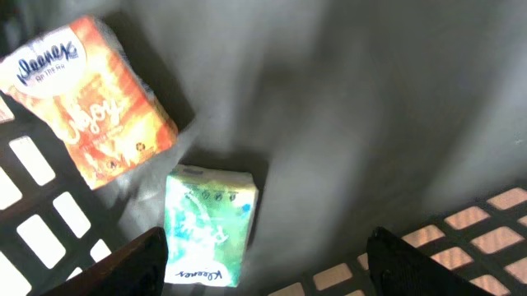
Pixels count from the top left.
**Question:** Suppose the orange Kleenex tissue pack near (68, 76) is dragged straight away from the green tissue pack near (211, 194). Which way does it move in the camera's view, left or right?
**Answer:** left

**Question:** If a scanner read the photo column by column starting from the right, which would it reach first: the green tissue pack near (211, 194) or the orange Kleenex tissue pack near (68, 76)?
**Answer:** the green tissue pack

